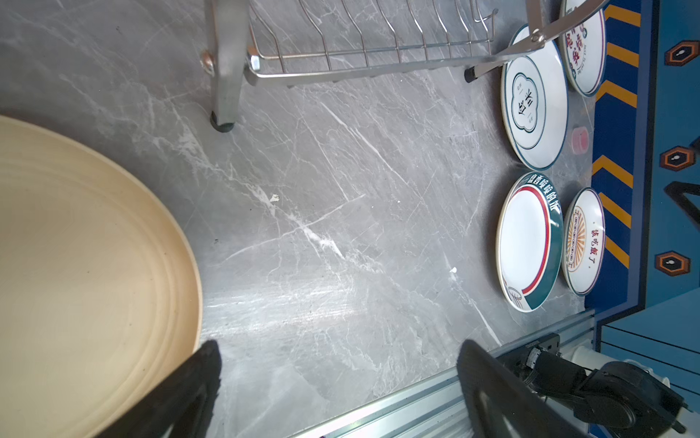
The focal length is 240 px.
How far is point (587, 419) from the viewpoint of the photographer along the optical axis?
13.31 inches

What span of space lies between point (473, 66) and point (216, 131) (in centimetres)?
32.4

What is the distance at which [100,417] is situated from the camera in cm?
15.6

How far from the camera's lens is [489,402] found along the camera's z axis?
8.2 centimetres

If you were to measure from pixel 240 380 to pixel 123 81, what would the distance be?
0.216 m

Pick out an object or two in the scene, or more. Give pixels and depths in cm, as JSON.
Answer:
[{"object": "beige plate", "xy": [76, 265], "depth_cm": 14.8}]

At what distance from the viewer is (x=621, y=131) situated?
554mm

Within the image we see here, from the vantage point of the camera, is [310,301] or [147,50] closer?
[147,50]

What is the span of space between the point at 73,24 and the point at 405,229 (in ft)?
0.956

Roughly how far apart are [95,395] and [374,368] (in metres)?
0.224

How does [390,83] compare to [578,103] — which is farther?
[578,103]

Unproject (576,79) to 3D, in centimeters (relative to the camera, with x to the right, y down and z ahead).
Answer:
(46.0, -24.8, 47.8)

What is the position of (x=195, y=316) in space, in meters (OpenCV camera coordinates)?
(-0.094, 0.061, 0.158)

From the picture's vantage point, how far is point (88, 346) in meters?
0.152

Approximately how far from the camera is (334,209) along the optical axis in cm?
23.2

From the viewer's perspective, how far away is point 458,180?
32.0 cm

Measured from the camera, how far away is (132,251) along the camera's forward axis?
0.161 metres
